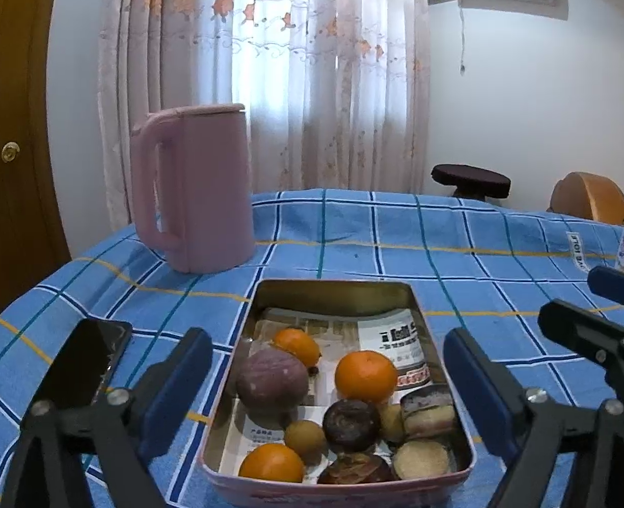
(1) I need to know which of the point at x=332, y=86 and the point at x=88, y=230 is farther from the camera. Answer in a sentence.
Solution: That would be the point at x=332, y=86.
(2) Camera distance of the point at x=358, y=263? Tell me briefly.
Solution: Estimated at 42.5 cm.
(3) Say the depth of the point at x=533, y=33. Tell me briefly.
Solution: Approximately 153.7 cm.
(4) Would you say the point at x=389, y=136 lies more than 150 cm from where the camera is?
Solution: Yes.
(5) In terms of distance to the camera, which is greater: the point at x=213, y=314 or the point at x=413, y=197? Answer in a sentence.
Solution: The point at x=413, y=197 is deeper.
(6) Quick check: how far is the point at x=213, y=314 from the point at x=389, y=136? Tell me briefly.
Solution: Roughly 205.3 cm.
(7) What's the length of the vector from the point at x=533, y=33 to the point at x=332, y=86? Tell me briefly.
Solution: About 194.1 cm, straight-line.
